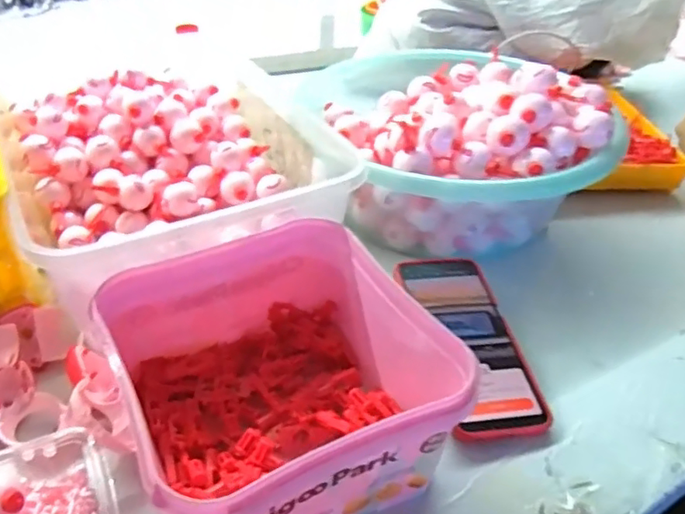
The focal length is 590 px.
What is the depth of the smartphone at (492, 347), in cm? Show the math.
Edges: (440, 259), (507, 438)
Real span across the view ~ 15.2 cm
Span in the image = sqrt((507 - 440)**2 + (438 - 259)**2) = 191 px
Distance from the camera = focal length * real span / span in the image = 590 * 15.2 / 191 = 47.0 cm
